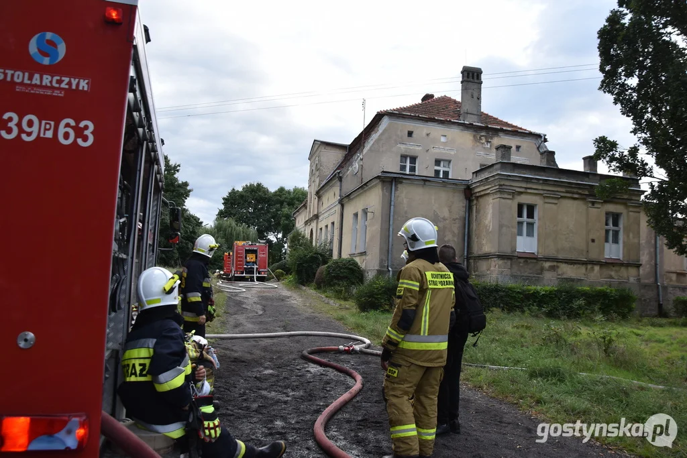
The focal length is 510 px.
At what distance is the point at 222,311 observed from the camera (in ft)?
47.7

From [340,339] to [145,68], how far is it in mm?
7830

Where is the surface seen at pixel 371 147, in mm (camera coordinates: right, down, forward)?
(1413, -4119, 26016)

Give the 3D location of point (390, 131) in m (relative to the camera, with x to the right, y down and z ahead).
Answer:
(2.42, -4.98, 26.25)

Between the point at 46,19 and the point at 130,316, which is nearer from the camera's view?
the point at 46,19

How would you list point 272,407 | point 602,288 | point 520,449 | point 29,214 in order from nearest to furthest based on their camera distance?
point 29,214
point 520,449
point 272,407
point 602,288

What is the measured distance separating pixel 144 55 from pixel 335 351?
643 cm

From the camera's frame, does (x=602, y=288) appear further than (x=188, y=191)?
No

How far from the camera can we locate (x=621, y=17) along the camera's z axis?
34.3 feet

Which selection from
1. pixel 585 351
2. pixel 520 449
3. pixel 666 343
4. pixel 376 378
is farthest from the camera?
pixel 666 343

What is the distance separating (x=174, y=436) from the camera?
293 cm

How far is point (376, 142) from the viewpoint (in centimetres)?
2605

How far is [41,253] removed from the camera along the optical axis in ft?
7.59

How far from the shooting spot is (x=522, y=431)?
17.1 feet

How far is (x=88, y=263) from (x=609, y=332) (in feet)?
33.2

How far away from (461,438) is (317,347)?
165 inches

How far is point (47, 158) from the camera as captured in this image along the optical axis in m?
2.34

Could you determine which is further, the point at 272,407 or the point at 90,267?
the point at 272,407

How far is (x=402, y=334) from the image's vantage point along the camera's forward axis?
402cm

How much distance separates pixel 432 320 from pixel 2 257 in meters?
2.97

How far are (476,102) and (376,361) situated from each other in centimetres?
2276

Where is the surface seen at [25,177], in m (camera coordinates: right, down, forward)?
(-1.43, -0.23, 2.31)

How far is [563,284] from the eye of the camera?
17.9 m
